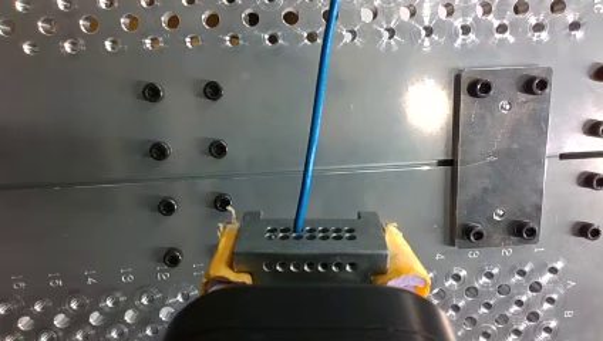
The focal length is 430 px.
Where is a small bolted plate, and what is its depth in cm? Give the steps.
Pixel: (502, 158)
Endpoints: (496, 246), (503, 67)
Size in the image = √((503 - 496)² + (246 - 67)²) = 179 px
Physical size ≈ 9.9 cm
Depth = focal length × physical size / size in the image = 430 × 9.9 / 179 = 23.8 cm
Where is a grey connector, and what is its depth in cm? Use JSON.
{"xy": [313, 249], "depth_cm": 11.2}
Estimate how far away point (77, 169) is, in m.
0.228
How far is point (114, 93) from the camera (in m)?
0.220
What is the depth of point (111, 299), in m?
0.245
